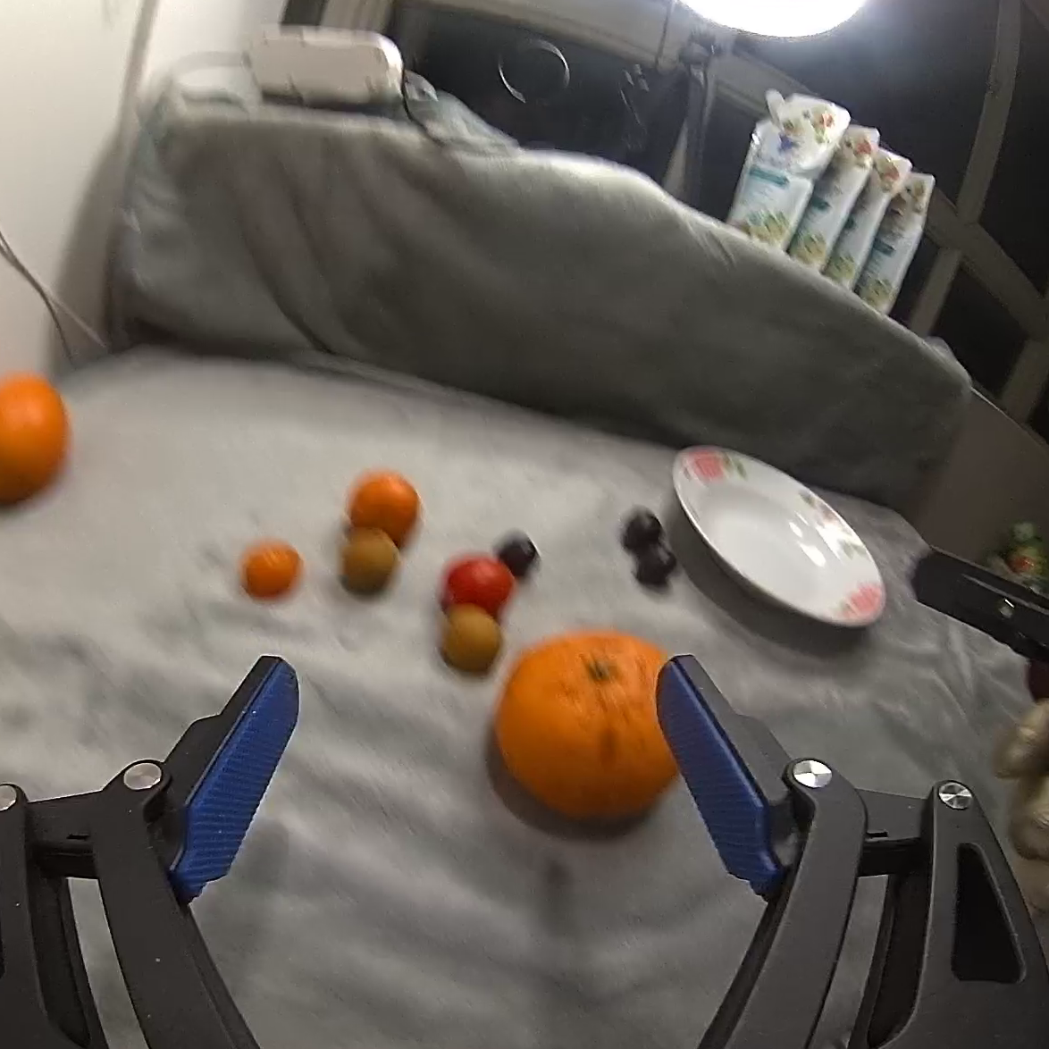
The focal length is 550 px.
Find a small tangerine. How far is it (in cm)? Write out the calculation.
Position in the image: (271, 568)
Endpoints: (271, 541), (271, 600)
Apparent span = 600 - 541 = 59 px
Real span: about 2.5 cm
Depth = focal length * real span / apparent span = 550 * 2.5 / 59 = 23.3 cm
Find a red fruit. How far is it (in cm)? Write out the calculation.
Position in the image: (479, 583)
Endpoints: (443, 577), (513, 590)
Apparent span = sqrt((513 - 443)^2 + (590 - 577)^2) = 71 px
Real span: about 3.2 cm
Depth = focal length * real span / apparent span = 550 * 3.2 / 71 = 24.8 cm
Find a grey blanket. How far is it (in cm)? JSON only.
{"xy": [329, 815], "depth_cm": 15.8}
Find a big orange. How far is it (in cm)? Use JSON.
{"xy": [583, 721], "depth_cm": 16.0}
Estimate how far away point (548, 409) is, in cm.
43.3
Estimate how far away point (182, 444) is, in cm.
28.8
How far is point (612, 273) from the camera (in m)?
0.356
